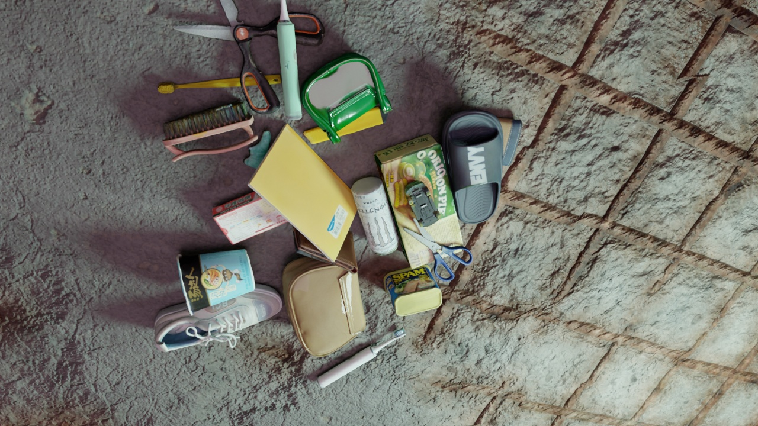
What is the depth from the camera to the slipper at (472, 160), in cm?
98.2
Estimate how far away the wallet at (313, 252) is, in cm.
98.9
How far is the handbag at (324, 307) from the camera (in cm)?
105.5
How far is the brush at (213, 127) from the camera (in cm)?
86.8
